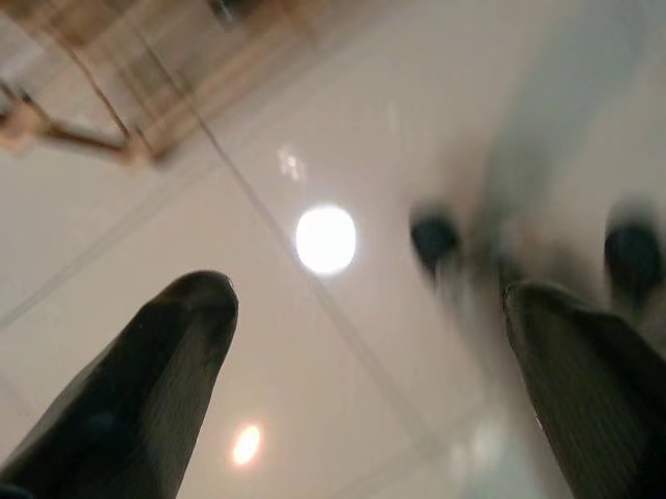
(1) The spot at pixel (642, 361) or the spot at pixel (212, 364): which one is farther away from the camera?
Solution: spot at pixel (212, 364)
(2) Depth reading at the spot at pixel (406, 447)? In cm, please. Digits only.
Solution: 75.7
(3) Which one is closer up, the spot at pixel (158, 190) or the spot at pixel (603, 375)?
Solution: spot at pixel (603, 375)
(4) Tell me how far into the scene the spot at pixel (332, 316) sits, measured from the camera. In cm, please. Digits only.
Solution: 72.8
(5) I'd like the distance from the camera to the spot at pixel (394, 219). In cm, please. Digits only.
Solution: 69.1
(6) Kindly provide the distance between the spot at pixel (158, 190) and the spot at pixel (603, 375). In cm, please. Digits only.
Solution: 74.7
